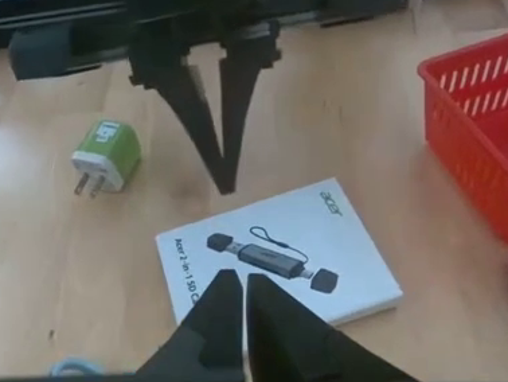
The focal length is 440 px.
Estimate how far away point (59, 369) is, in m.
0.229
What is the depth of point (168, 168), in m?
0.318
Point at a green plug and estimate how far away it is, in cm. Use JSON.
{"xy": [108, 155], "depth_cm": 29.2}
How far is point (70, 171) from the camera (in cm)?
33.4
